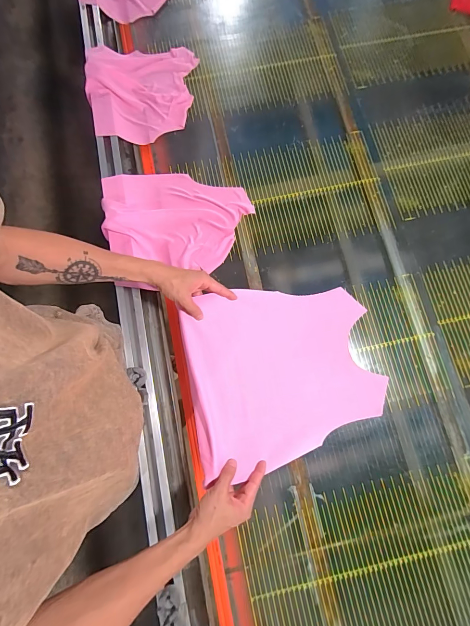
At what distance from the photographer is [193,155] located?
78.7 centimetres

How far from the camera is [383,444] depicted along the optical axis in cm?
65.5

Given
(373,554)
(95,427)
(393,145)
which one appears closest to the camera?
(95,427)

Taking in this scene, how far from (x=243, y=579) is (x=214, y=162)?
0.91 meters

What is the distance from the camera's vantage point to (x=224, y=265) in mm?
731

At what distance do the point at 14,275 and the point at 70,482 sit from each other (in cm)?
30.2

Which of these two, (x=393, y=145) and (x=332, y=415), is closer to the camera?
(x=332, y=415)

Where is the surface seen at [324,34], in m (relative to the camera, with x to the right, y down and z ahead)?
(0.270, -0.838, 0.883)

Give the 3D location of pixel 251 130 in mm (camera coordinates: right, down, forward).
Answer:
(44, -489, 802)

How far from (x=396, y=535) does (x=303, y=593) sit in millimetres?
205

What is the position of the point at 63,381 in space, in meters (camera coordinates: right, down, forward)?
(-0.173, 0.068, 0.329)

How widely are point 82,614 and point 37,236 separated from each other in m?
0.48

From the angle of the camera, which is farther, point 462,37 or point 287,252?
point 462,37

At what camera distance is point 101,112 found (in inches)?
31.05

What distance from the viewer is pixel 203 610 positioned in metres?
0.61

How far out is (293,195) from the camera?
0.76 metres

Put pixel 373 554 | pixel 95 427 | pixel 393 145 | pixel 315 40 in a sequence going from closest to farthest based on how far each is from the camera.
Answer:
1. pixel 95 427
2. pixel 373 554
3. pixel 393 145
4. pixel 315 40

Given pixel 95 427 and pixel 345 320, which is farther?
pixel 345 320

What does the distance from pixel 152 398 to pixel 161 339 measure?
12.5cm

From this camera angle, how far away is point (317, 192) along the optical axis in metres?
0.77

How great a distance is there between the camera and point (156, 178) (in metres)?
0.77

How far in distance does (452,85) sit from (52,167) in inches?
73.00

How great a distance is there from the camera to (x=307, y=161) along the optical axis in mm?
796
